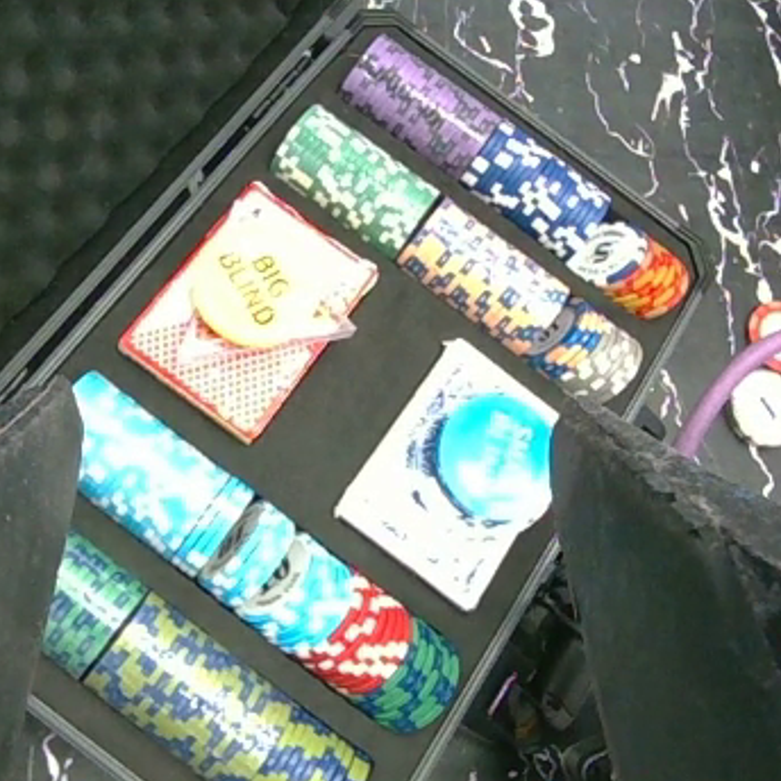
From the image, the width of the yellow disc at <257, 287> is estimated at 5.1 cm.
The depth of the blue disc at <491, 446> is 38.0 cm.
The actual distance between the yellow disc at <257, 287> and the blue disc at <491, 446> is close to 10.9 cm.
